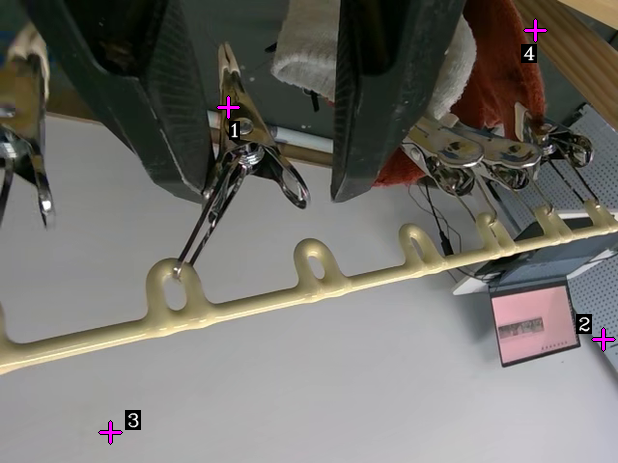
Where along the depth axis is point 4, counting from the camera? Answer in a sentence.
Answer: It's roughly 45.8 cm from the lens.
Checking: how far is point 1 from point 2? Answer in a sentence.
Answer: I get 168.7 cm.
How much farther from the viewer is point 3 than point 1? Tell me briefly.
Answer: About 54.8 cm.
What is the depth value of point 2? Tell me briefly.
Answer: Estimated at 133.1 cm.
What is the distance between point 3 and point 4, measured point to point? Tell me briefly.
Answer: roughly 88.7 cm
